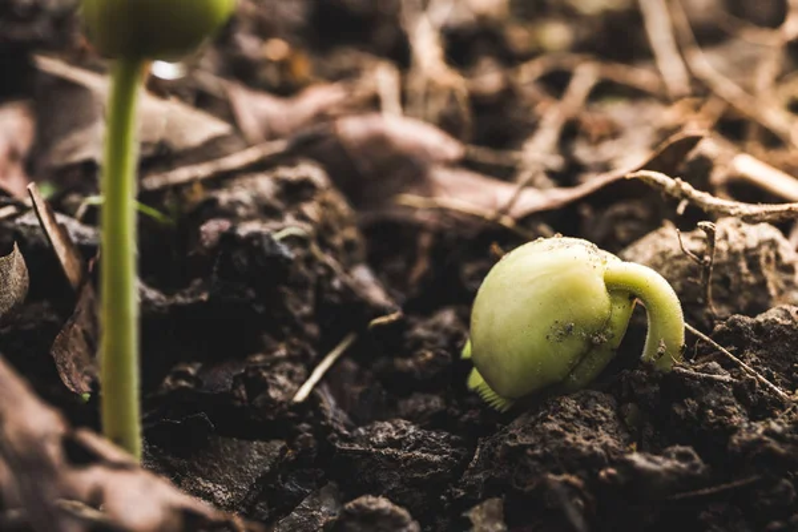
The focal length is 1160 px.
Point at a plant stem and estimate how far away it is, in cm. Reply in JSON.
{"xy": [120, 262], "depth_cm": 9.5}
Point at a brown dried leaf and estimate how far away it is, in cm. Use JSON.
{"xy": [438, 176], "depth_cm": 15.4}
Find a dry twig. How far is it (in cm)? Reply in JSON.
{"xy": [216, 166], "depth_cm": 14.1}
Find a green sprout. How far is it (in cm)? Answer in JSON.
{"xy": [564, 319], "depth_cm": 10.8}
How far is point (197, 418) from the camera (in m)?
0.11
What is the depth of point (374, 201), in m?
0.15
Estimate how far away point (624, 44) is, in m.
0.21
